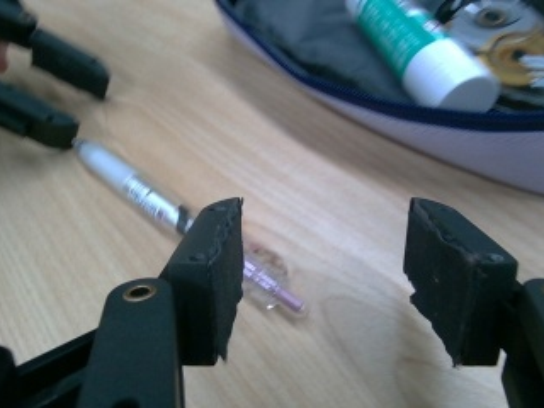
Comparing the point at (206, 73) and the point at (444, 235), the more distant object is the point at (206, 73).
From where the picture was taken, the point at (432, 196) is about fourteen centimetres away.
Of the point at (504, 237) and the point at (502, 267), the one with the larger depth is the point at (504, 237).
